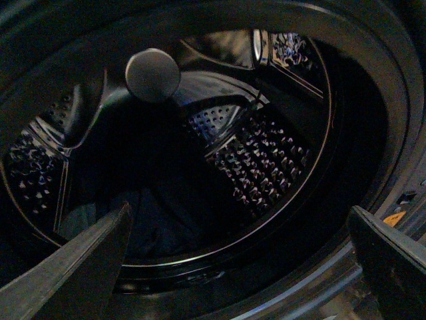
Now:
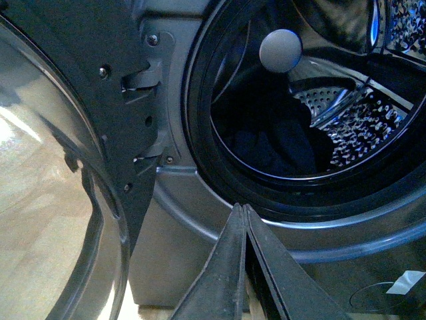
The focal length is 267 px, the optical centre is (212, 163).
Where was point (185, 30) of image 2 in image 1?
out of view
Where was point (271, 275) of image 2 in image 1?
on the gripper
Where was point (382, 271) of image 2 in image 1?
out of view
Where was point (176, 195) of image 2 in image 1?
out of view
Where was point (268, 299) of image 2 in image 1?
on the gripper
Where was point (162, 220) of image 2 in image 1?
out of view
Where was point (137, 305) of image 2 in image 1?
out of view
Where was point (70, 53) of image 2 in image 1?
out of view
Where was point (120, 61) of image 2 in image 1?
out of view
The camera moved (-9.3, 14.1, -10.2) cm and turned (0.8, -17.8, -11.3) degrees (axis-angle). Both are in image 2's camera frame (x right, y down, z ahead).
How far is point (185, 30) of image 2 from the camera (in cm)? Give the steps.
In image 1: out of view, so can't triangulate
Depth by eye ≈ 27.1 cm
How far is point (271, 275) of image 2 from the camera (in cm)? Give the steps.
In image 1: it moves with the camera, so can't triangulate
Depth by eye ≈ 6.5 cm
